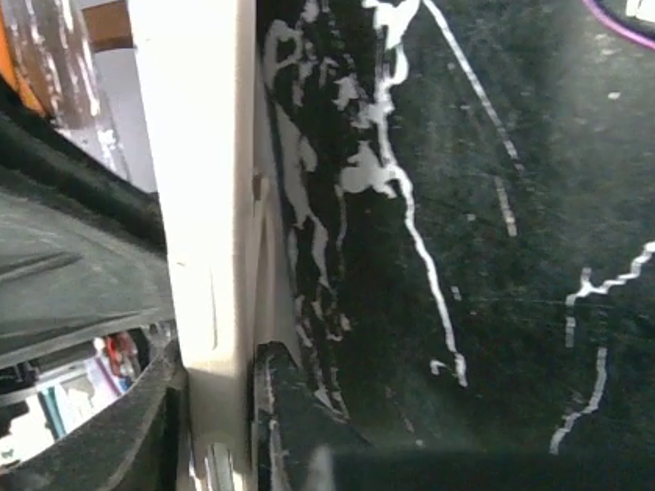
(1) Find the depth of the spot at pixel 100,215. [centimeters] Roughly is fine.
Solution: It's about 17 cm away.
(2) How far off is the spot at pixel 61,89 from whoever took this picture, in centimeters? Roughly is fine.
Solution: Around 40 cm.
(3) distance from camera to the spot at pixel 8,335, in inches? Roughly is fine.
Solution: Around 7 in.
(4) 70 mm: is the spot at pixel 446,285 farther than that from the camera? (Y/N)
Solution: Y
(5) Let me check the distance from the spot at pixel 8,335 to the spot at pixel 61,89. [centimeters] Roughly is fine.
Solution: Close to 26 cm.
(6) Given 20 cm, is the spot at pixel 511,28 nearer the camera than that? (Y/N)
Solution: Y
